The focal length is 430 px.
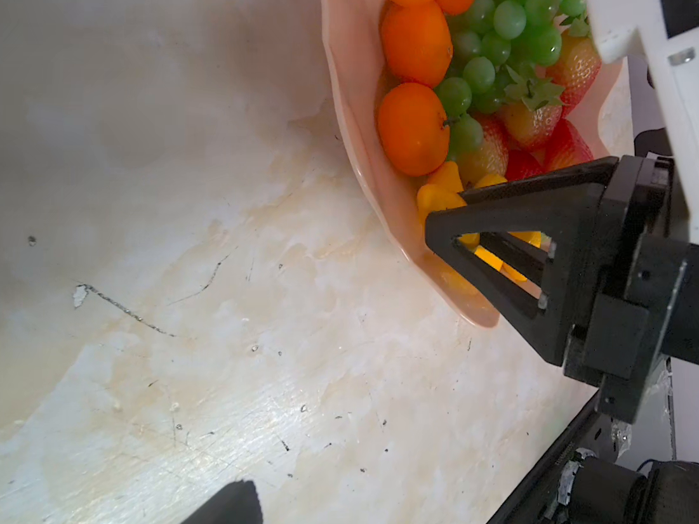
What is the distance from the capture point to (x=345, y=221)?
9.09 inches

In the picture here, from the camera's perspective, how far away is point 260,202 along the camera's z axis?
20.6 cm

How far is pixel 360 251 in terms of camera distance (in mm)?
236

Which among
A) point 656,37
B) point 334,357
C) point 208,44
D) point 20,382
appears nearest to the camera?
point 656,37

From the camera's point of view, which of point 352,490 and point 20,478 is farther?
point 352,490

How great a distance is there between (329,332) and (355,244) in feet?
0.149

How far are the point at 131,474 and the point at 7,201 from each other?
97mm

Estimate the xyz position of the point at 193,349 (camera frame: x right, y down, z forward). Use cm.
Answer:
(-6.0, 3.4, 19.3)

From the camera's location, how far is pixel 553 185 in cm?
17.5

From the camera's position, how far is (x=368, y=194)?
0.520ft

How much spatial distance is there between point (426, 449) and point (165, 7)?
9.85 inches

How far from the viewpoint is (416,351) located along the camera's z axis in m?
0.262

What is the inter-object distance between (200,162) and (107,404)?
0.091 m

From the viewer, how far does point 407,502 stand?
263mm

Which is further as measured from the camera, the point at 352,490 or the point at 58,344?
the point at 352,490

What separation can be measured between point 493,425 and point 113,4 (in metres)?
0.309

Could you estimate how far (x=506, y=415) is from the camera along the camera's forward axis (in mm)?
320

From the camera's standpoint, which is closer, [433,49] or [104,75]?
[104,75]

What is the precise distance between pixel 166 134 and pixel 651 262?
179 millimetres

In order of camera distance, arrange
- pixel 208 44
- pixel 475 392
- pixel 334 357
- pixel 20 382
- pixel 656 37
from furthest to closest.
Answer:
pixel 475 392 > pixel 334 357 > pixel 208 44 > pixel 20 382 > pixel 656 37

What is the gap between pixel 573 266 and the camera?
13.7cm

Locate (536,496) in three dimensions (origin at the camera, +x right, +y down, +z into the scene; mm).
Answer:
(156, 186, 331)

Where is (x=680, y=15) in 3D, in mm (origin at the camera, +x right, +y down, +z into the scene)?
(92, -66, 103)
